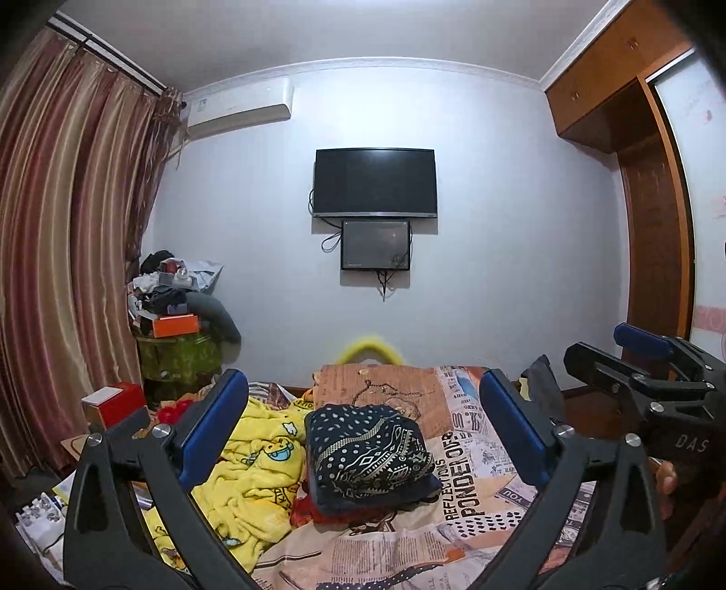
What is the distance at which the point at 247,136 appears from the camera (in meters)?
1.621

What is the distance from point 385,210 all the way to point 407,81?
1.027 metres

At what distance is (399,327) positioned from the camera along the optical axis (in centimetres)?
166.4

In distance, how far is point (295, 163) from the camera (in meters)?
1.619

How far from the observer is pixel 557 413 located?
1305 millimetres

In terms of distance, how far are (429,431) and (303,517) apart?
1.318ft

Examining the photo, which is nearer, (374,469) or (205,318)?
(374,469)

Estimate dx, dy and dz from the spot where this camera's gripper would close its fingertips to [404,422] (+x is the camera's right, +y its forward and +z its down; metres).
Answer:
(0.080, 0.381, 0.227)

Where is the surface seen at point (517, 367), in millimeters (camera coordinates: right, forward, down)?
(1040, 1644, 513)

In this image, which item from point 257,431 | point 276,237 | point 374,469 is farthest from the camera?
point 276,237

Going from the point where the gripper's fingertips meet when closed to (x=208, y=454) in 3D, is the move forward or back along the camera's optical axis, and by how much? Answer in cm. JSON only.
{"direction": "back", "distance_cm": 5.2}

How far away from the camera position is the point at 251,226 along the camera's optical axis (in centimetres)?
166.3

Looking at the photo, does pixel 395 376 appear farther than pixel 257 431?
Yes

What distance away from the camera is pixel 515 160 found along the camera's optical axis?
1.544 m

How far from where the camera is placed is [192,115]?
1477mm

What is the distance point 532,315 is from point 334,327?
51.65 inches

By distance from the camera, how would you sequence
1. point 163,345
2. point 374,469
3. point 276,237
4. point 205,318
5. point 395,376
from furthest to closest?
point 276,237, point 205,318, point 163,345, point 395,376, point 374,469

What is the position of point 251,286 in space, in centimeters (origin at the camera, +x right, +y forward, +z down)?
(-72.3, 168.8, -3.7)

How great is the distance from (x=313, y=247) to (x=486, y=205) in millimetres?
1112

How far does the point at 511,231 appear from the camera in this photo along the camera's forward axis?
1.583 m

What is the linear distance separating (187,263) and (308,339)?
0.949 m

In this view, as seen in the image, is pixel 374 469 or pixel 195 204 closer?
pixel 374 469

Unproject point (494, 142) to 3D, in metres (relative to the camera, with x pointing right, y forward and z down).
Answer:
(0.881, 1.542, -1.013)

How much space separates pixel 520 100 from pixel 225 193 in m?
2.292

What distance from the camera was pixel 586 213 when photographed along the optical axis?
153.9 cm

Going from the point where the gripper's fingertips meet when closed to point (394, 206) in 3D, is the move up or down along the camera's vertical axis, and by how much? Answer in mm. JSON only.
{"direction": "up", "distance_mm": 522}

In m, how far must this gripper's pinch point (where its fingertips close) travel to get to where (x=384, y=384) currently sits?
0.794
